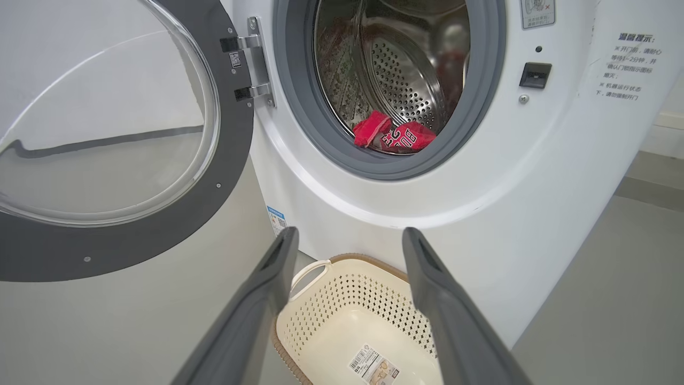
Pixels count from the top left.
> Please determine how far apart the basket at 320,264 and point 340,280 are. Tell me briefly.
My estimate is 7.6 cm.
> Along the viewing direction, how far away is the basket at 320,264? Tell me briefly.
It's roughly 49.7 cm from the lens.
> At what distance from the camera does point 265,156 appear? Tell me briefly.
Close to 57.0 cm.
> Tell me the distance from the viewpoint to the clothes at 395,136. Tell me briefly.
44.7 cm or so.
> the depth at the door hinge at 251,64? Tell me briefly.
Looks like 45.1 cm.
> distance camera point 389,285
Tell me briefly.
Roughly 50.5 cm.
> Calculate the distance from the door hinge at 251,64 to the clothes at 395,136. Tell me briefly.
My estimate is 27.7 cm.
